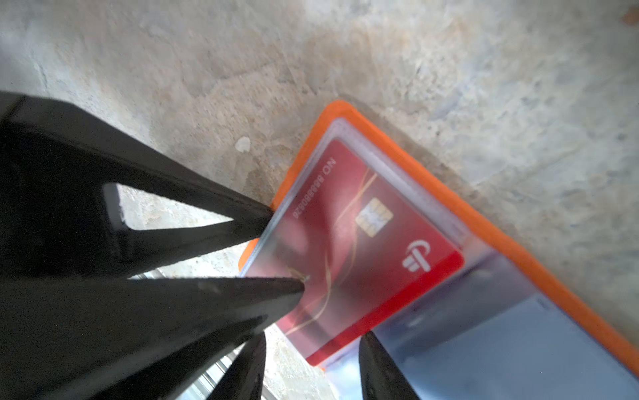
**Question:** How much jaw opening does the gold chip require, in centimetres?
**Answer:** 1.1

